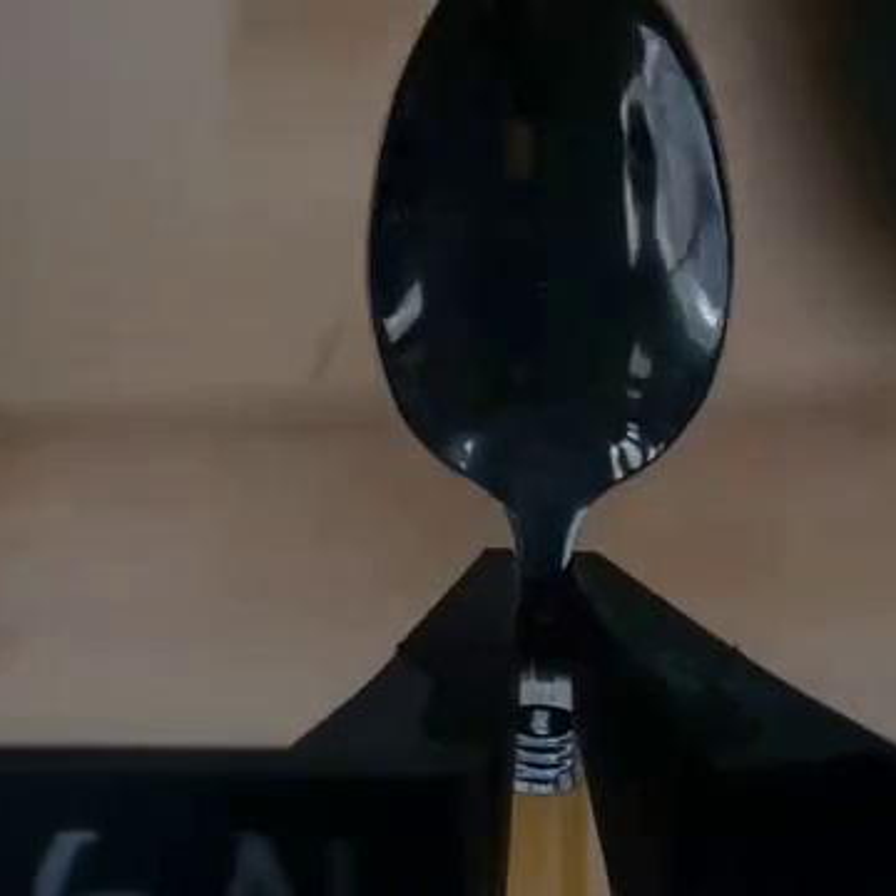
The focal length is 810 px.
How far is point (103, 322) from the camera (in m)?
0.140
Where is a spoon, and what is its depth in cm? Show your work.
Location: (548, 250)
Edge pixels: (392, 396), (705, 396)
Size in the image = 705 - 392 = 313 px
Actual size ≈ 3.6 cm
Distance = focal length * actual size / size in the image = 810 * 3.6 / 313 = 9.3 cm
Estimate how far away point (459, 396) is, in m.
0.093
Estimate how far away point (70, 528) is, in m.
0.144
